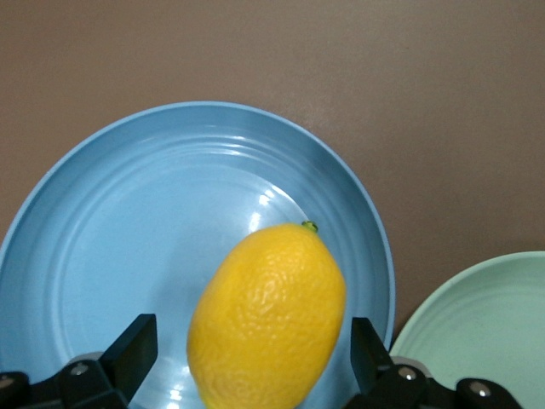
Query: Please determine whether pixel x=78, y=297 is closer to the camera than pixel x=370, y=113.
Result: Yes.
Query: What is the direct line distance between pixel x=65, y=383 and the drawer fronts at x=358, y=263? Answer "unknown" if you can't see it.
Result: unknown
Query: What's the spatial distance between pixel x=163, y=144 and the lemon at x=268, y=316? Answer "unknown" if you can't see it.
Result: Roughly 0.125 m.
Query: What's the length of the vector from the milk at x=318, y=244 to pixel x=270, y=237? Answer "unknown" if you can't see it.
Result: unknown
Query: Guess how far pixel x=298, y=256 is from the lens.
Result: Roughly 0.133 m.
